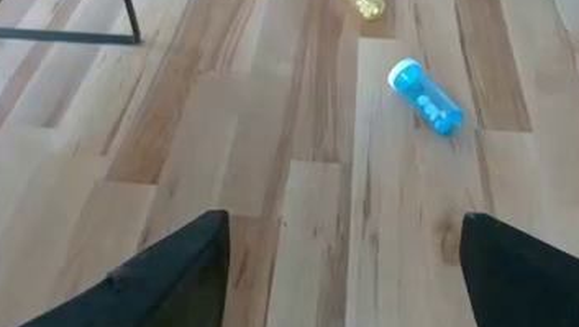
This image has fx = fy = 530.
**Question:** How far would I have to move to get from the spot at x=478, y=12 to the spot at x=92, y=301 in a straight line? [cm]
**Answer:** Roughly 49.2 centimetres.

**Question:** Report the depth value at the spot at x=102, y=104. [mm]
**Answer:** Roughly 422 millimetres.

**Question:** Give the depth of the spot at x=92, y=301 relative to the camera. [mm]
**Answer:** Roughly 69 millimetres.

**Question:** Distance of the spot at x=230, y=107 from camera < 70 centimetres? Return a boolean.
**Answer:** True

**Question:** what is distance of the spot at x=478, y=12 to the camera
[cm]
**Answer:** Roughly 48.8 centimetres.

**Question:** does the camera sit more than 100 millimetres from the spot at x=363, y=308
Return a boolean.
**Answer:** True

